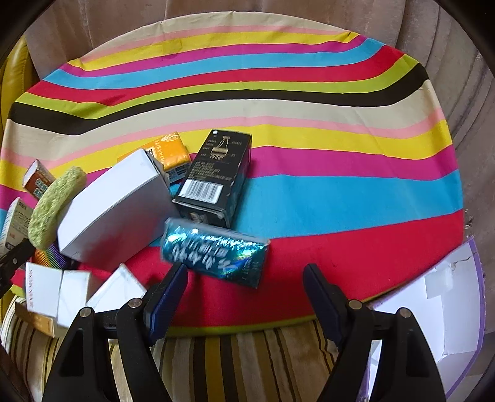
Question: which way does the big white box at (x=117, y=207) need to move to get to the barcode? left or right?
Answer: right

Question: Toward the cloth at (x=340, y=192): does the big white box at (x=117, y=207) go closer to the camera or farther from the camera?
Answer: farther

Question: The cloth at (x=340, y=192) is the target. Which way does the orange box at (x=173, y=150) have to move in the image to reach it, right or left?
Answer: right

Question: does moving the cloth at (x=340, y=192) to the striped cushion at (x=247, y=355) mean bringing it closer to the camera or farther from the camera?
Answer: closer

